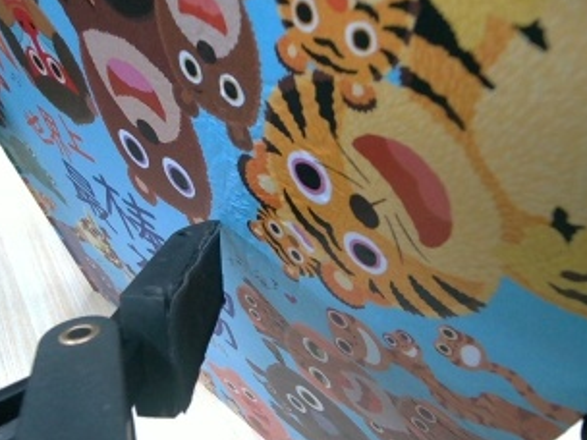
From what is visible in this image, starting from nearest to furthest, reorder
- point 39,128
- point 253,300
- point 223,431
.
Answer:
point 253,300
point 39,128
point 223,431

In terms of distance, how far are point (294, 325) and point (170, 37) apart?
6.4 centimetres

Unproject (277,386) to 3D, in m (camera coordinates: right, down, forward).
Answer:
(-0.006, 0.063, 0.157)

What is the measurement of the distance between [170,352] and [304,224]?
0.029 metres

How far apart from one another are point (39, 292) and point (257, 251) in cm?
30.4

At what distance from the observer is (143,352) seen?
67 millimetres

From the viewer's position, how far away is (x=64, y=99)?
11.0cm

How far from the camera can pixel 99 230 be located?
19.0 centimetres

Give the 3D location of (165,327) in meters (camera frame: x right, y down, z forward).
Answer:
(-0.020, 0.017, 0.066)

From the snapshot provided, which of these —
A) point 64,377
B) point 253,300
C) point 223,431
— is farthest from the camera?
point 223,431

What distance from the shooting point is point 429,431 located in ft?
0.280

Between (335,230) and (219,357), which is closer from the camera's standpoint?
(335,230)

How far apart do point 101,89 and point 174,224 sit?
37 mm

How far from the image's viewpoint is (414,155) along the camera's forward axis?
1.86 inches

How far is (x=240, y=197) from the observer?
7.9cm

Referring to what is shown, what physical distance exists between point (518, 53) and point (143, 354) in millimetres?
64

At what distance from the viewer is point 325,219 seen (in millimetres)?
65

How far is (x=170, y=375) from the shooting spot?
6.8cm

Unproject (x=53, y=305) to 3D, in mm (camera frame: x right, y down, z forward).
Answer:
(-178, 64, 313)

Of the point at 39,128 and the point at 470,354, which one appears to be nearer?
the point at 470,354

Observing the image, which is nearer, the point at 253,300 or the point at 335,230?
the point at 335,230

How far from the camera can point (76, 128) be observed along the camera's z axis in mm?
120

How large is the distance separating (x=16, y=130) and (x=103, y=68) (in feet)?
0.427
